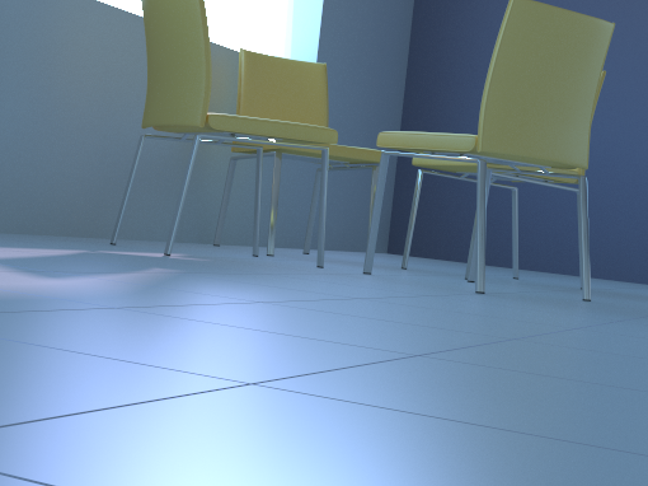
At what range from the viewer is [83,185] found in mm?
3414

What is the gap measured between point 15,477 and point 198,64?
240cm

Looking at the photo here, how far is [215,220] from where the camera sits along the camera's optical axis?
4.11m

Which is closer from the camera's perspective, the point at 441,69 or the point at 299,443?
the point at 299,443

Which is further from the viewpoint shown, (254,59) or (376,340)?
(254,59)

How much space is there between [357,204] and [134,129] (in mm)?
1779

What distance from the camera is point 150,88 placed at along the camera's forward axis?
3.09m

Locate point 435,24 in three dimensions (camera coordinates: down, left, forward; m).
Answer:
(-1.07, -0.55, 5.50)

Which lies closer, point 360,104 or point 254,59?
point 254,59

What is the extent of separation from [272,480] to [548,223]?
478 cm

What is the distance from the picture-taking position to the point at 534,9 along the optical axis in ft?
8.57

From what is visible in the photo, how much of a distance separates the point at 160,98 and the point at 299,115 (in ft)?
3.44

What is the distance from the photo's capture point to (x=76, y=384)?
2.59ft

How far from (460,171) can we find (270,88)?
0.78 meters

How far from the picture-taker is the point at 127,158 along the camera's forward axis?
3596 millimetres

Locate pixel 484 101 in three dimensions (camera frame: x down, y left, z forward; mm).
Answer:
(-335, -380, 2643)

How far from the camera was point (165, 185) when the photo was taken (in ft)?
12.5

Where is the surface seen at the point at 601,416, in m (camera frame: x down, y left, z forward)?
(0.14, -0.22, 0.89)

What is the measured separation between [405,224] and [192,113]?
9.14 feet

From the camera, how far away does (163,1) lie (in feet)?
9.64

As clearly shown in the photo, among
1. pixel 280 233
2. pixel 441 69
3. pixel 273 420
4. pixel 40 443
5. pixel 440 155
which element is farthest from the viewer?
pixel 441 69

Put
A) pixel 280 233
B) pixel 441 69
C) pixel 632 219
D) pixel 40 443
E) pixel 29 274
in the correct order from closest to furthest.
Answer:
pixel 40 443 → pixel 29 274 → pixel 280 233 → pixel 632 219 → pixel 441 69

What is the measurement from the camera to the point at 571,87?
2.74m
